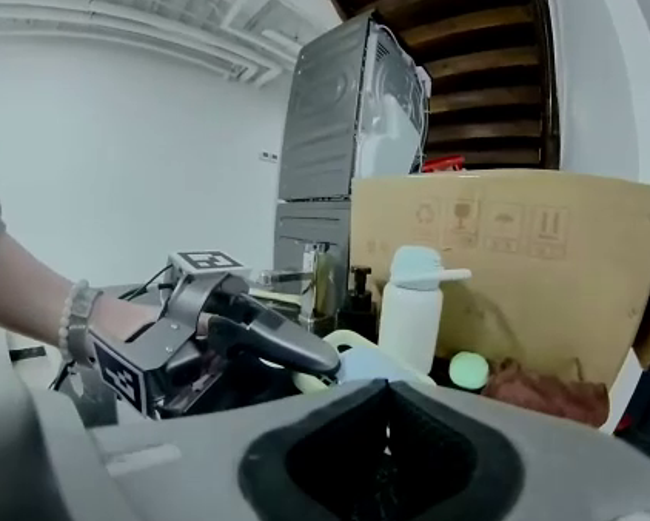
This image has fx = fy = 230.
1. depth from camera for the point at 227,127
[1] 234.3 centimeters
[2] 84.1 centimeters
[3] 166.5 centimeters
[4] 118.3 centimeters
[1] 234.3 centimeters
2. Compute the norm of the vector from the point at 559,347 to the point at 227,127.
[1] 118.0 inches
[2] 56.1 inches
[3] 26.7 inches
[1] 118.0 inches
